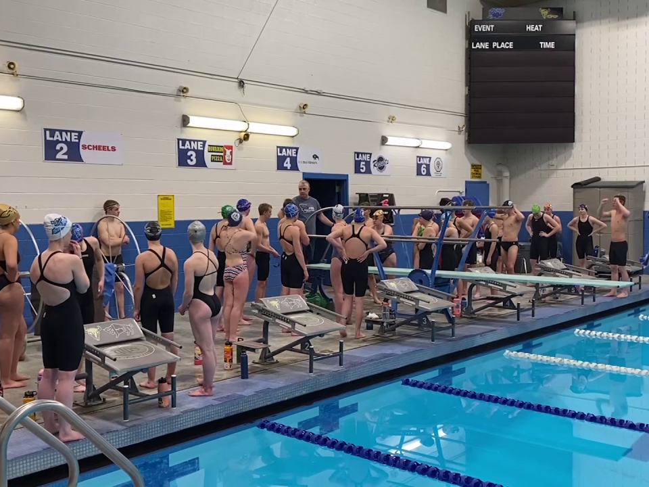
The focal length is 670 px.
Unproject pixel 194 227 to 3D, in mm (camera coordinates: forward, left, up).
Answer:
(5557, 1091, 133)

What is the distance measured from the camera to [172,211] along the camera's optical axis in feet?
33.8

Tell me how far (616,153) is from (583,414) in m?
11.5

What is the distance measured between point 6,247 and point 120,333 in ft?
4.19

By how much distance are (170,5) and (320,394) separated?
6.61 m

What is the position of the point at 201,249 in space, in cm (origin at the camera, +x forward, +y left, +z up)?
(559, 103, -5)

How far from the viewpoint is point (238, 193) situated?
11267 millimetres

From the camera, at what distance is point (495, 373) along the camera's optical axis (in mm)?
7847

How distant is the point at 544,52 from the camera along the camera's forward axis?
1580 cm

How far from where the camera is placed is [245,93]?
11.3 meters

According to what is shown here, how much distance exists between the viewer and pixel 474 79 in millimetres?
15967

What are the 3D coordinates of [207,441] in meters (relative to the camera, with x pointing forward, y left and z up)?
(5.48, 0.96, -1.63)

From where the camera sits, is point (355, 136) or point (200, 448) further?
point (355, 136)

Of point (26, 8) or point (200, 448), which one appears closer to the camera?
point (200, 448)

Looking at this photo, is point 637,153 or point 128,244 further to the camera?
point 637,153

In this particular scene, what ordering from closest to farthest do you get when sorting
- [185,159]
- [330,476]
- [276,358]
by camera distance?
[330,476]
[276,358]
[185,159]

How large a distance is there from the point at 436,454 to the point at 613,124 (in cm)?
1317

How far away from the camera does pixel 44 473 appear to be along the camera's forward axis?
466cm

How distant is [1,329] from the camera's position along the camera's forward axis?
220 inches

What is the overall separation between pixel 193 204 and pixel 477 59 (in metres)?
8.62

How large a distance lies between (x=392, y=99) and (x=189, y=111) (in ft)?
17.3

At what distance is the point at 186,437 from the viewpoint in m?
5.53

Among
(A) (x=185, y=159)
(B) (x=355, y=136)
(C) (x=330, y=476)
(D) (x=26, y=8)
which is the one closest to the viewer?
(C) (x=330, y=476)
